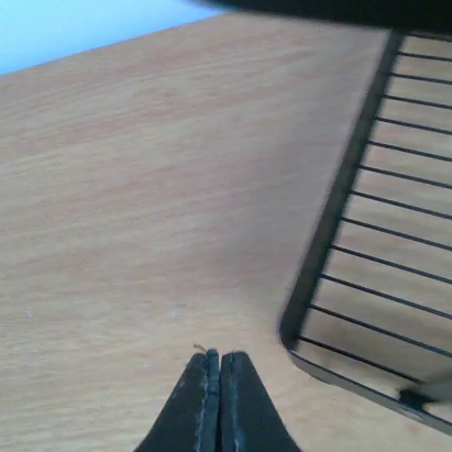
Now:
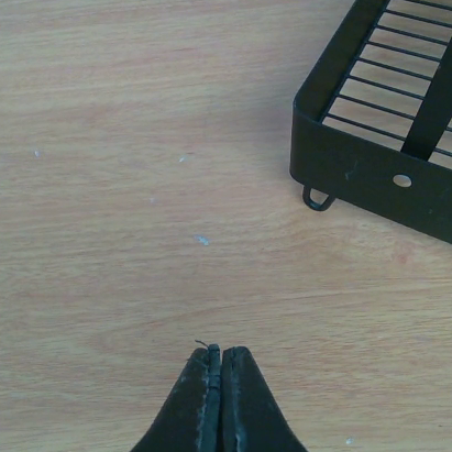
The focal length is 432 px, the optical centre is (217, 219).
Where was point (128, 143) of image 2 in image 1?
[117, 296]
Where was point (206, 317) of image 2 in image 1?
out of view
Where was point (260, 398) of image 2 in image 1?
on the gripper
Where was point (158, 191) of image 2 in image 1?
[152, 356]
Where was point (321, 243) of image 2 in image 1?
[325, 415]
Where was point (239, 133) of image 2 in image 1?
[229, 276]
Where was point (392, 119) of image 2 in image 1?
[395, 244]
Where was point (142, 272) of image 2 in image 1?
out of view
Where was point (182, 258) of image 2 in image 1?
hidden
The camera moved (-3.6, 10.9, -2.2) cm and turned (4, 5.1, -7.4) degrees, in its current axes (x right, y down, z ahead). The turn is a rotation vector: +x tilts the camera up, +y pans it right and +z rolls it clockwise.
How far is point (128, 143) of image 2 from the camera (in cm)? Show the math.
Match in image 1: (117, 296)
Lens distortion: small
Without the rotation = (117, 296) rotated by (-4, -5.1, 7.4) degrees = (62, 313)
Disparity in y = 313 − 143 = 170 px
Pixels from centre = 313 − 219 = 94 px
Depth = (focal length × move down − pixels from centre × move ahead) / disparity = (432 × 10.9 − 94 × (-2.2)) / 170 = (4708.8 − (-206.8)) / 170 = 4915.6 / 170 = 28.9 cm
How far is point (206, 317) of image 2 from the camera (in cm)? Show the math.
Match in image 1: out of view, so can't triangulate
Depth ≈ 22.7 cm
